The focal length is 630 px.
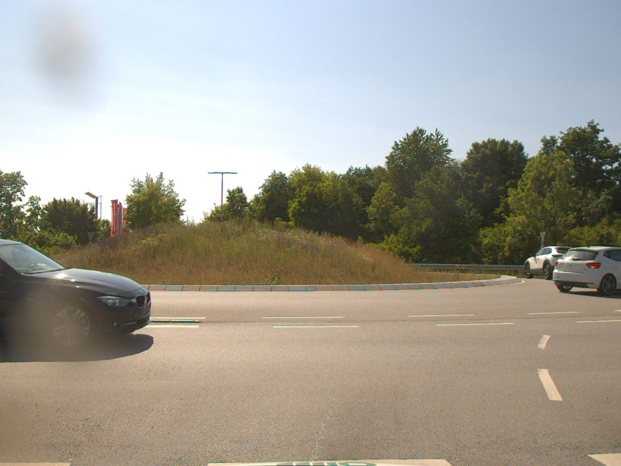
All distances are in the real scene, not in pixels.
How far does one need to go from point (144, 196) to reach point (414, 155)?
32.6 m

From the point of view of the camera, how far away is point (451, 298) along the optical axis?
16.3 meters

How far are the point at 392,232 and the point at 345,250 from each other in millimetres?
39107

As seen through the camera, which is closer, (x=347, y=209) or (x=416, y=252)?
(x=416, y=252)

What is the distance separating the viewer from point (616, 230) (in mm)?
47305

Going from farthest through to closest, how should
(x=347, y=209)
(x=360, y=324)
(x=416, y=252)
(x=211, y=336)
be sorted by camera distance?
1. (x=347, y=209)
2. (x=416, y=252)
3. (x=360, y=324)
4. (x=211, y=336)

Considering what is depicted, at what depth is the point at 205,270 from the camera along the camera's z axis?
78.7ft

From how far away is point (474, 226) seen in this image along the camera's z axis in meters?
55.9

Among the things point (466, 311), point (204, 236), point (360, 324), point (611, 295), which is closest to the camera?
point (360, 324)

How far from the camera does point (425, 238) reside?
178 feet

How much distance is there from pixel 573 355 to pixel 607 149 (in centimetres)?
6088

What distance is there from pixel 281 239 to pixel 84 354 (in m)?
19.5

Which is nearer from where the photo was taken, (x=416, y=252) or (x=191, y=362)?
(x=191, y=362)

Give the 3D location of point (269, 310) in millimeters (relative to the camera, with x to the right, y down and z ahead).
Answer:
(-846, 1541, 12983)

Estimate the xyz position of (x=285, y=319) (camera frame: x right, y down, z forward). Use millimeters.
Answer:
(-470, 1536, 11690)

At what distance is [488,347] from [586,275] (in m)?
11.4

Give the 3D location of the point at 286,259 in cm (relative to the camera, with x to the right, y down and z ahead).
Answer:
(-95, 101, 2487)

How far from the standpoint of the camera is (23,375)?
6695 millimetres

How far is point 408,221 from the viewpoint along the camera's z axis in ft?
189

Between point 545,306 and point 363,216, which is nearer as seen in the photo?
point 545,306

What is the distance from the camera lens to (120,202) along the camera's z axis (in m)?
77.9

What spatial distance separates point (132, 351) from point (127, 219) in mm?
70408

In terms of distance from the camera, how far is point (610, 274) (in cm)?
1901
